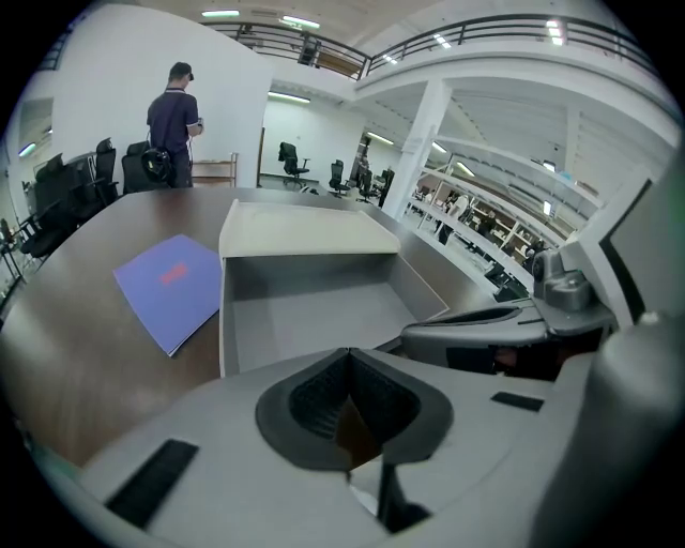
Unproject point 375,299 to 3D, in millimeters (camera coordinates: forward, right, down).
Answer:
(244, 47, 43)

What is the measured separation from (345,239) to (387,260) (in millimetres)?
88

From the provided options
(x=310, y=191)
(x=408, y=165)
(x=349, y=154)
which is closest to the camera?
(x=408, y=165)

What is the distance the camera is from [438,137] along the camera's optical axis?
55.27 inches

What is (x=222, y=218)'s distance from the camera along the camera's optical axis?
1.065 ft

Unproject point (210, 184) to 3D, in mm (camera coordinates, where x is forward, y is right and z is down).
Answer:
(1608, -1774, -1144)

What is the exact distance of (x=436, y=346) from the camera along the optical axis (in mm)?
102

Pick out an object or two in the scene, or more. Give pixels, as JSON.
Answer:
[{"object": "person", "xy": [172, 124]}]

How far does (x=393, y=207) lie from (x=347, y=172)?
387.7 cm

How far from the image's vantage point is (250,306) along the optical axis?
7.00 inches

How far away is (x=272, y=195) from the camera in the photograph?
0.542 m

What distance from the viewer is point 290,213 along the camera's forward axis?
0.794 ft

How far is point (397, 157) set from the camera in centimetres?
529.9

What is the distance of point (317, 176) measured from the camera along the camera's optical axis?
4.708 m

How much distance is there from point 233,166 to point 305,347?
2.527m

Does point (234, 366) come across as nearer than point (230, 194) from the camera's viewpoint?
Yes

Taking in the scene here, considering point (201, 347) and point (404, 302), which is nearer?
point (201, 347)

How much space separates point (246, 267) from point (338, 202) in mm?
575
